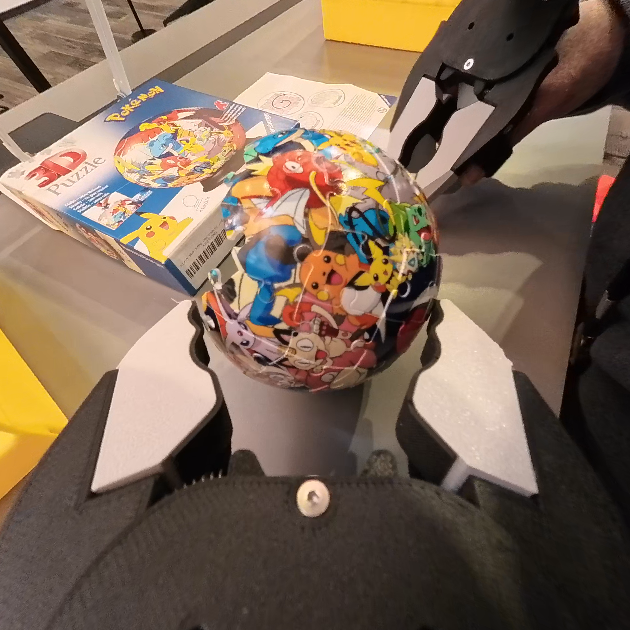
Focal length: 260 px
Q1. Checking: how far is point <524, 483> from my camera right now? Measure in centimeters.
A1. Estimated at 5.4 centimeters.

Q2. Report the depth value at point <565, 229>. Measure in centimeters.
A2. 23.8 centimeters, roughly.

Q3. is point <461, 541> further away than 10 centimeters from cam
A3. no

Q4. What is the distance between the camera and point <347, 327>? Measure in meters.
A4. Maybe 0.094 meters.

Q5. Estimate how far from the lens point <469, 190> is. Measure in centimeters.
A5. Looks like 26.8 centimeters.

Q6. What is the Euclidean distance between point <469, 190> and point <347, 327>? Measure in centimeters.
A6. The distance is about 26.1 centimeters.

